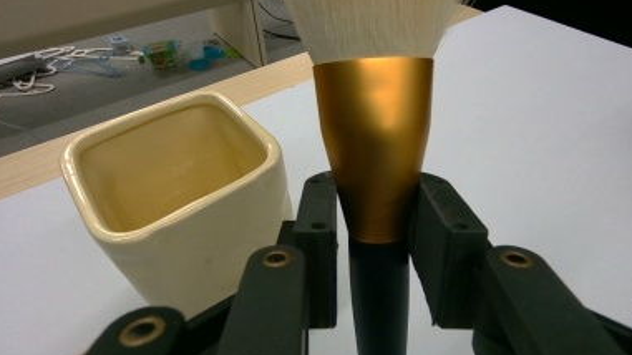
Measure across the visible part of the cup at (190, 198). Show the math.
True size ≈ 7.7 cm
Endpoints: (99, 244), (281, 153)
Apparent size = sqrt((281 - 99)^2 + (244 - 153)^2) = 203 px
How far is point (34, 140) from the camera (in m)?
1.366
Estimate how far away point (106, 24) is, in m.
1.298
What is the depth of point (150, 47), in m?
1.810
